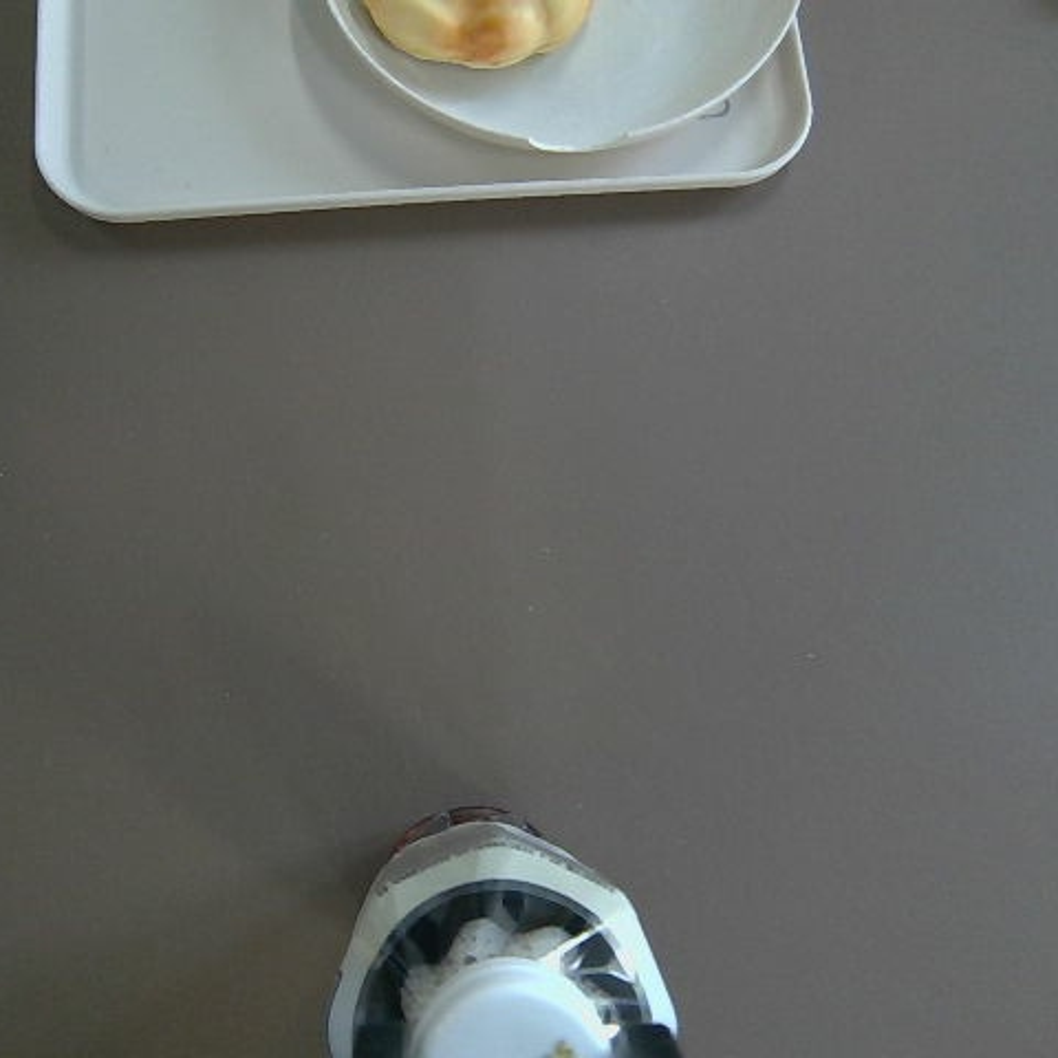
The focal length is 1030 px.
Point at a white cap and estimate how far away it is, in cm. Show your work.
Location: (508, 1019)
Opposite edges: (426, 1007), (594, 1007)
Span in pixels = 594 - 426 = 168 px
Physical span ~ 2.9 cm
Depth = focal length * physical span / span in pixels = 1030 * 2.9 / 168 = 17.8 cm
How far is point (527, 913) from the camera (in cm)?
19.9
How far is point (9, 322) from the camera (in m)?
0.391
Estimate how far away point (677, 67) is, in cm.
41.2
